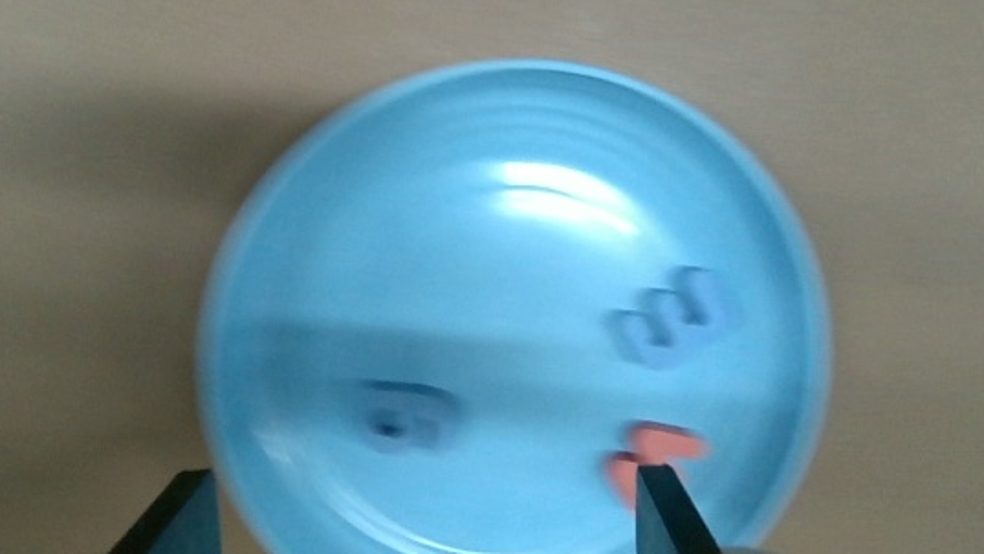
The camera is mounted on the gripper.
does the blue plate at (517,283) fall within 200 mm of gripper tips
Yes

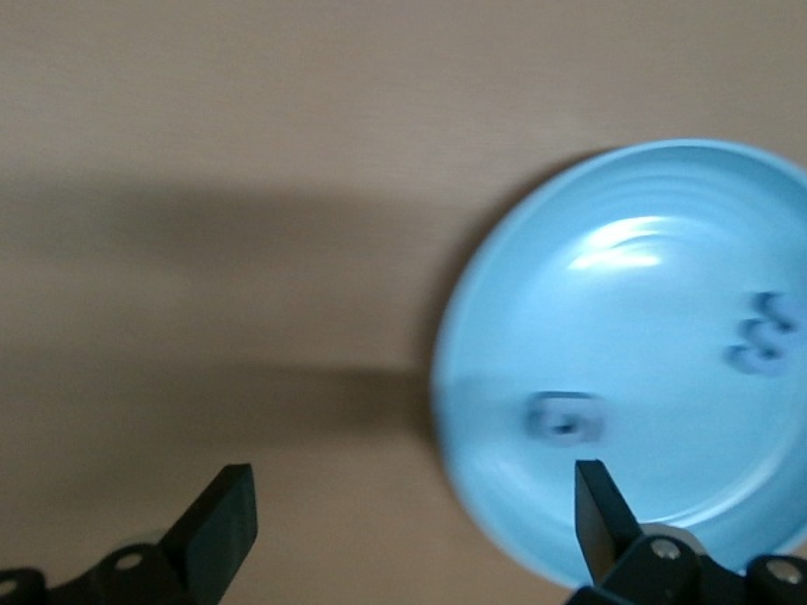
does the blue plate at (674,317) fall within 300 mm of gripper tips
Yes

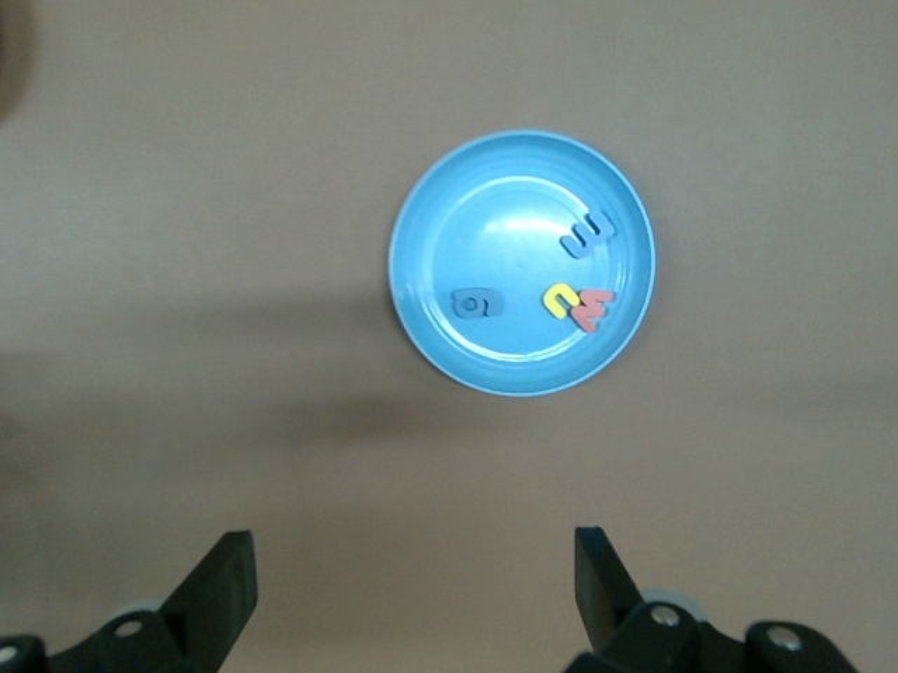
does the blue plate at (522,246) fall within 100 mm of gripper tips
No

